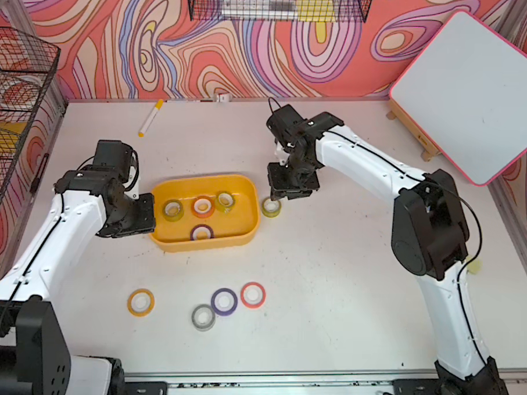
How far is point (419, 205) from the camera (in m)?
0.558
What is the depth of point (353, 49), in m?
1.146
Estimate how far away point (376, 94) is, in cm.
125.6
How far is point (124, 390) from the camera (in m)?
0.696
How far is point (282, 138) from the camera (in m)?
0.814
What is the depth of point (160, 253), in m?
0.930
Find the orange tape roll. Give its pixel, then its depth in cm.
(141, 302), 86.8 cm
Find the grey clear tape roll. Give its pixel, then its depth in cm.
(203, 316), 84.5 cm
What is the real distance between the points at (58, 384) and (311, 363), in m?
0.498
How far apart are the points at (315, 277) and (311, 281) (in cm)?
1.4
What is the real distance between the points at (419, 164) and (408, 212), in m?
0.594
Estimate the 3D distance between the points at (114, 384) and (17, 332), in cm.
32.1
